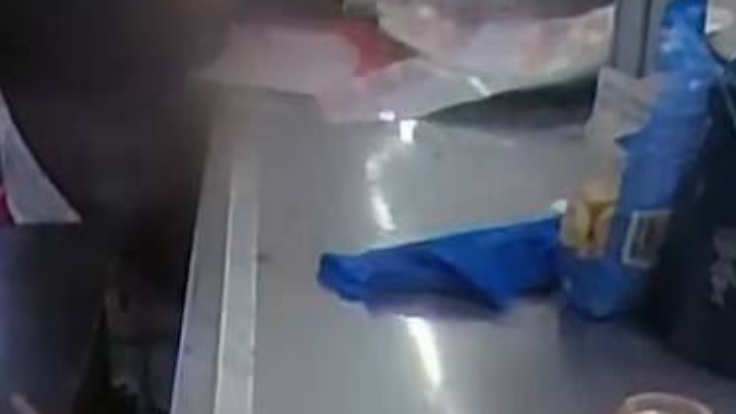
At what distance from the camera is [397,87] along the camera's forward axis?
4.527ft

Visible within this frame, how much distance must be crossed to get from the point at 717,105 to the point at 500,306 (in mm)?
193

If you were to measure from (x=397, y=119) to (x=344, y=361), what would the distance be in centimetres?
42.0

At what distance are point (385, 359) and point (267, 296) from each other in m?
0.10

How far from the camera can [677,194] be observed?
846mm

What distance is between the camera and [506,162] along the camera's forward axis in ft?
4.18

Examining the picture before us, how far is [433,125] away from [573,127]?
14.2 centimetres

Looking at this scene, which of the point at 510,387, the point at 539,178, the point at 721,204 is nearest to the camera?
the point at 721,204

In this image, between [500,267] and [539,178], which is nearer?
[500,267]

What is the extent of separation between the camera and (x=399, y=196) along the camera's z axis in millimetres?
1308

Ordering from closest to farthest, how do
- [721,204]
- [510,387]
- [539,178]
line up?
[721,204] < [510,387] < [539,178]

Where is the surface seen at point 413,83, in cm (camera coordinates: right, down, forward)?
(4.6, -12.6, 138.2)

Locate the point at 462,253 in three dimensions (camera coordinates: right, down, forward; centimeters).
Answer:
(6.6, 3.3, 94.1)

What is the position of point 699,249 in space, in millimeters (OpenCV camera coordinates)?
(198, 26, 814)

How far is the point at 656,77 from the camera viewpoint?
0.84 m

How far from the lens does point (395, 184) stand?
130.2 cm

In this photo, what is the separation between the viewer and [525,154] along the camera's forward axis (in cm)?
126.9

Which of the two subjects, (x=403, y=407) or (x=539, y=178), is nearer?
(x=403, y=407)

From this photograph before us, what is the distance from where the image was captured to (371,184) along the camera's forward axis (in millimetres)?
1313

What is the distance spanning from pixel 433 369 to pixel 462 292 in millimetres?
55

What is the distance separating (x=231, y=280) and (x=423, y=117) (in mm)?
490

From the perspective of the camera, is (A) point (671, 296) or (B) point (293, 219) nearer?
(A) point (671, 296)

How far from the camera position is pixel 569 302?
90.6 cm
